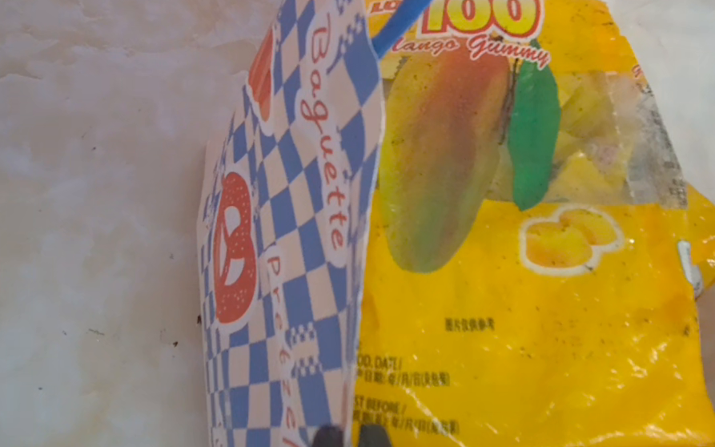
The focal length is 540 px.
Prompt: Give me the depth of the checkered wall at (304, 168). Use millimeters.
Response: approx. 123 mm

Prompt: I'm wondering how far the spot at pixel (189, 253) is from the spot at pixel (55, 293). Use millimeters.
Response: approx. 76 mm

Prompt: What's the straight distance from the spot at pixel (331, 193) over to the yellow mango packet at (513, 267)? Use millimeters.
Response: approx. 83 mm

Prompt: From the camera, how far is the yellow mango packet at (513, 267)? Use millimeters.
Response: approx. 170 mm

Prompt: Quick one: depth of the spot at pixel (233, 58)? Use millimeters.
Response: approx. 392 mm

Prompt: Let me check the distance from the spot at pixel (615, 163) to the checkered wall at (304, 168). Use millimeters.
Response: approx. 114 mm

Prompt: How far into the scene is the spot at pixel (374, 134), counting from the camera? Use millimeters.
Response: approx. 95 mm

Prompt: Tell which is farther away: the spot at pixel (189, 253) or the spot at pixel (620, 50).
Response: the spot at pixel (189, 253)

